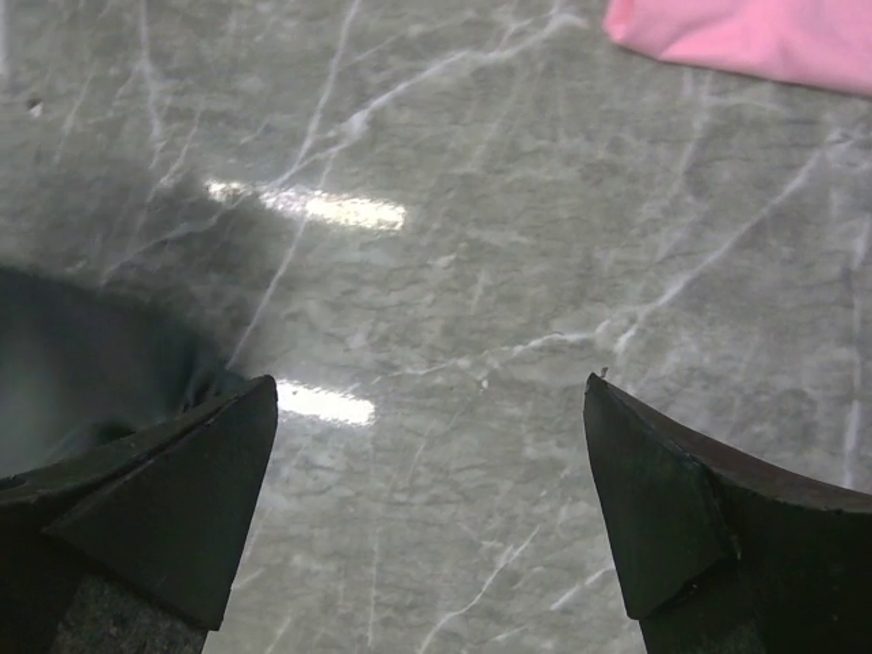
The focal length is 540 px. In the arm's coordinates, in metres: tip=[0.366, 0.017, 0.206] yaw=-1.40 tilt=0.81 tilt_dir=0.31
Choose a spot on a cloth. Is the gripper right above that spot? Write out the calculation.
Cloth: at (800, 41)
Going straight down, the gripper lands at: (487, 330)
Offset right in the image ≈ 0.170 m
Offset up in the image ≈ 0.158 m
Image right, in the arm's axes = (cos(yaw), sin(yaw)) = (cos(-1.40), sin(-1.40)) = (0.170, -0.985)
Image up, in the arm's axes = (-sin(yaw), cos(yaw)) = (0.985, 0.170)
Move = offset right × image right + offset up × image up = 0.170 × (0.170, -0.985) + 0.158 × (0.985, 0.170) = (0.185, -0.141) m
New position = tip + move = (0.366, 0.017) + (0.185, -0.141) = (0.551, -0.124) m
Length of the move = √(0.185² + (-0.141)²) = 0.233 m
Lined up (within 0.02 m)? 0.233 ≥ 0.02, so no
